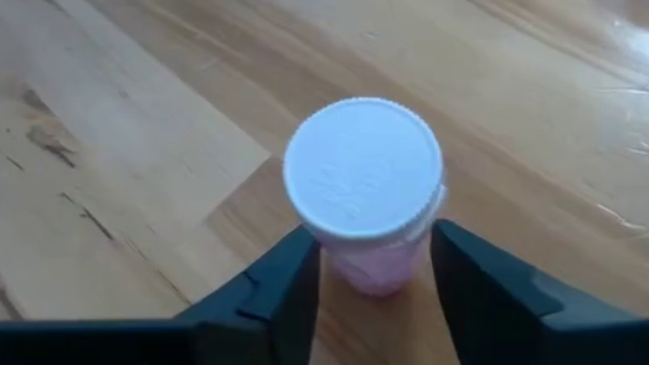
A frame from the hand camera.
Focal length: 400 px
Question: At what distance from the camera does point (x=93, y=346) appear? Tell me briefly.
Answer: Point (x=93, y=346) has a depth from the camera of 36 millimetres.

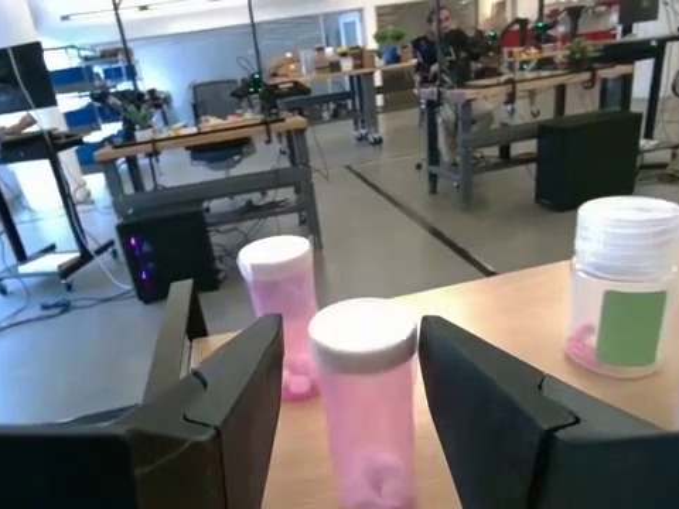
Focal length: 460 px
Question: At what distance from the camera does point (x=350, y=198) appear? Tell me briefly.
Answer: Point (x=350, y=198) has a depth from the camera of 3728 millimetres.

